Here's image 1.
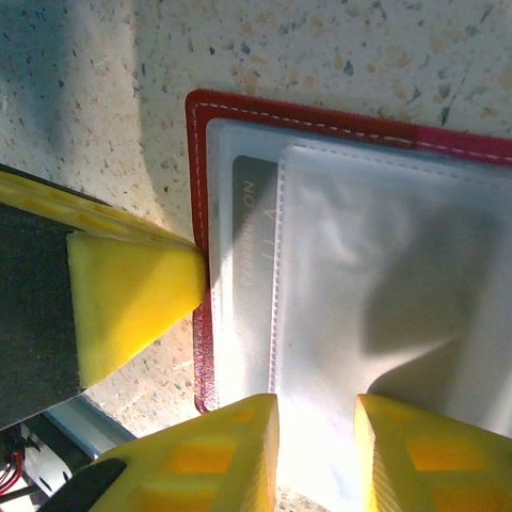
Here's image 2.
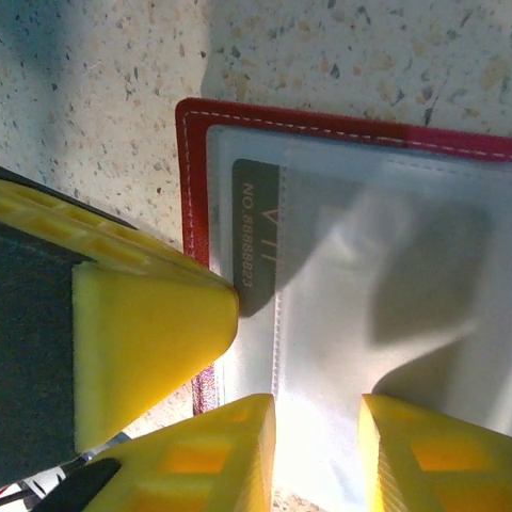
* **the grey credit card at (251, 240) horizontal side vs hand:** left
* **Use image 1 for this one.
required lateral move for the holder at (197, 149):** left
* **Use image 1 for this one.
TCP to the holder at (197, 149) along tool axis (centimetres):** 4.0
